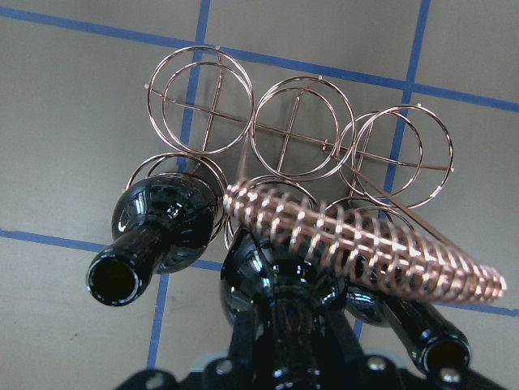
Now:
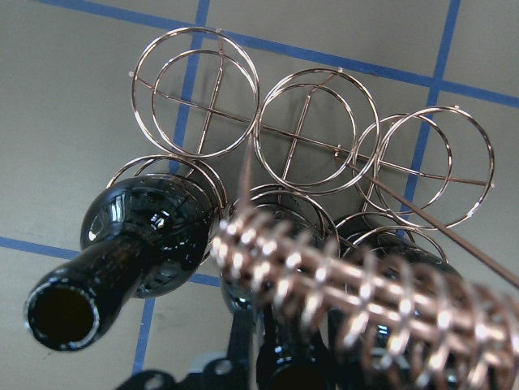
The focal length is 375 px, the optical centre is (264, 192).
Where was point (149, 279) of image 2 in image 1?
[168, 258]
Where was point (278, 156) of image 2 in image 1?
[272, 151]
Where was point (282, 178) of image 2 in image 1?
[276, 170]
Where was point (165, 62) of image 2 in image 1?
[172, 74]
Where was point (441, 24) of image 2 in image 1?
[412, 33]
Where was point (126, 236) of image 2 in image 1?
[149, 226]
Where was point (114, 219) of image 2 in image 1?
[139, 212]
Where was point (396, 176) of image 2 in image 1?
[378, 166]
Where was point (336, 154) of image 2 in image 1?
[323, 148]
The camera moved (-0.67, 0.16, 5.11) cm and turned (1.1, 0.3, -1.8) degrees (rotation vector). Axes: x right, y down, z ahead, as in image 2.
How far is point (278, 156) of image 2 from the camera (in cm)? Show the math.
In image 1: (272, 151)
Lens distortion: small
Without the rotation = (272, 151) rotated by (-1.1, -0.3, 1.8) degrees = (271, 159)
Shift in x = 271 − 278 = -7 px, too small to triangulate
Depth ≈ 37.2 cm
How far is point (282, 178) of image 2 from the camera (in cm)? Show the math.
In image 1: (276, 170)
Lens distortion: small
Without the rotation = (276, 170) rotated by (-1.1, -0.3, 1.8) degrees = (275, 178)
Shift in x = 275 − 282 = -7 px, too small to triangulate
Depth ≈ 37.1 cm
